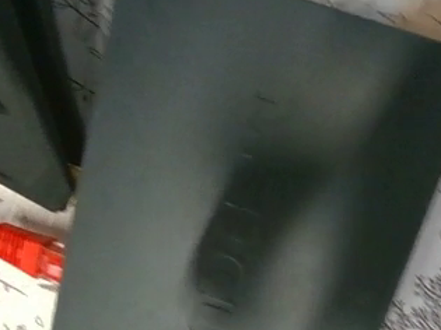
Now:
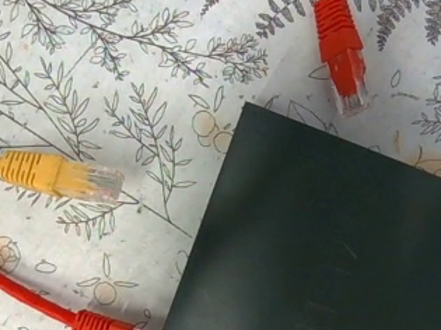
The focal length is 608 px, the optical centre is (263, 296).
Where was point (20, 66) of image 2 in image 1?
out of view
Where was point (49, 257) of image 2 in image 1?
out of view
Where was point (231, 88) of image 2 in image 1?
out of view
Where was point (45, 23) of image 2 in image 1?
out of view
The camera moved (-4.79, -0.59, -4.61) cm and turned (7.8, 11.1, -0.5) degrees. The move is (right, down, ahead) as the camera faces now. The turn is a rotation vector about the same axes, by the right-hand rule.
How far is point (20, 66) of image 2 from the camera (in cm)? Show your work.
In image 1: out of view, so can't triangulate
Depth by eye ≈ 22.8 cm
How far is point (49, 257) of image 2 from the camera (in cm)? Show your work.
In image 1: out of view, so can't triangulate
Depth by eye ≈ 24.0 cm
